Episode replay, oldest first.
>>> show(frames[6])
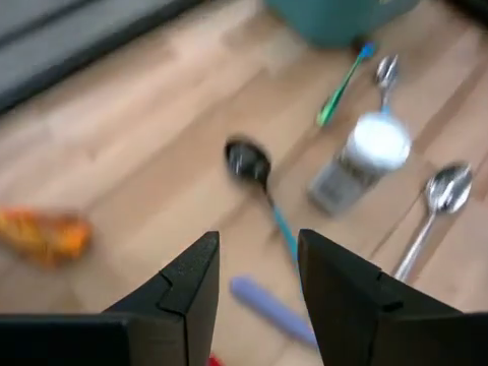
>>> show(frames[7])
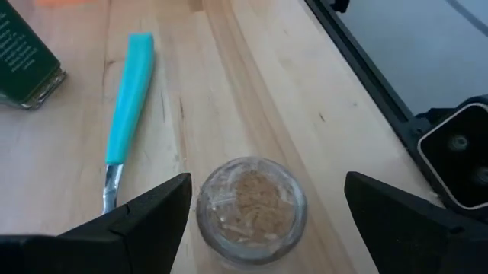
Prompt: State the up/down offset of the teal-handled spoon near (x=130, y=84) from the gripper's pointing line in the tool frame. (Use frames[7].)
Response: Up by 0.033 m

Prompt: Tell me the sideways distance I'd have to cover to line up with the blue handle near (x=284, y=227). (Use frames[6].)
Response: Right by 0.042 m

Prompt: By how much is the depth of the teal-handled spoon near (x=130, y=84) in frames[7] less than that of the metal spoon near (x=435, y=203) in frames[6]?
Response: 0.178 m

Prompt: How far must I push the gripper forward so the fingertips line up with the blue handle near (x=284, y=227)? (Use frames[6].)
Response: 0.192 m

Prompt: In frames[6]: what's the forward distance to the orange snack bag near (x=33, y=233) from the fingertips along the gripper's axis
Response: 0.094 m

